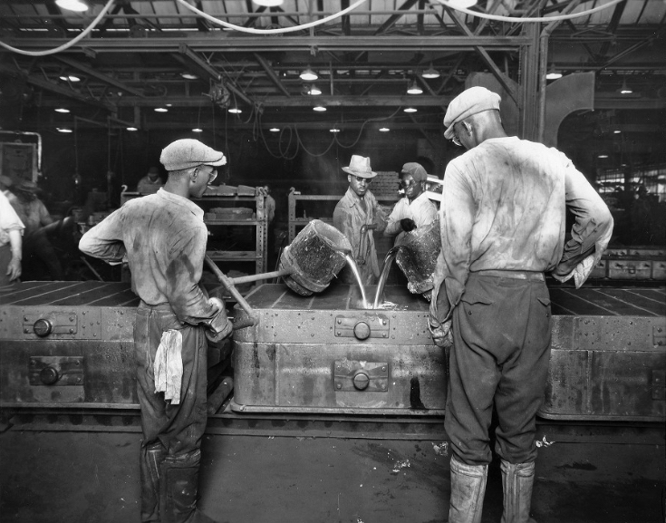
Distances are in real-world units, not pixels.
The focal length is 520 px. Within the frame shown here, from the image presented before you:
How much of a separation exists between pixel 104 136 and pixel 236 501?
14.3 metres

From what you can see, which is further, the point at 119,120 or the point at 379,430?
the point at 119,120

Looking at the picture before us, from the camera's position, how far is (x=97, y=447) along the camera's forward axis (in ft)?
12.6

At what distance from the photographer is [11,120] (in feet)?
29.9

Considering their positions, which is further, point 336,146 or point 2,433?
point 336,146

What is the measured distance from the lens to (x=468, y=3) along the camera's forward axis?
4.50 m

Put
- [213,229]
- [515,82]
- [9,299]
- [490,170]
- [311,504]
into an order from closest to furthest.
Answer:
1. [490,170]
2. [311,504]
3. [9,299]
4. [515,82]
5. [213,229]

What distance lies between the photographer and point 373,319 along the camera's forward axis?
3512 millimetres

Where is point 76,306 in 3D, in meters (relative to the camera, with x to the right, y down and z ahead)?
(-1.79, 0.32, 3.65)

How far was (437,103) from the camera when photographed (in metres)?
10.6

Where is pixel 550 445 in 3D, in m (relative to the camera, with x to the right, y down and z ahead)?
(1.57, 1.33, 3.78)

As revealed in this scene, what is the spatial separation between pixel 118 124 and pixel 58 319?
11.5 m

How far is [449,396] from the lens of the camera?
8.93 ft

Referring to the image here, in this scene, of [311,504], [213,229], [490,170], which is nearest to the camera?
[490,170]

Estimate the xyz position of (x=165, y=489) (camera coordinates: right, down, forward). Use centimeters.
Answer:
(-94, 129, 295)

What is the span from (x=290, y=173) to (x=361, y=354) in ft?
37.4

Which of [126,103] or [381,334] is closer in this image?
[381,334]

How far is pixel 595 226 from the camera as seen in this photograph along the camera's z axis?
282 centimetres

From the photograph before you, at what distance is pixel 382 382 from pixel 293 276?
3.24ft

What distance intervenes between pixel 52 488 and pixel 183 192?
2157 millimetres

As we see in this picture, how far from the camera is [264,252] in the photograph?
664 centimetres

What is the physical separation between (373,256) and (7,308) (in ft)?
12.4

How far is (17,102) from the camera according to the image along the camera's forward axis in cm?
840
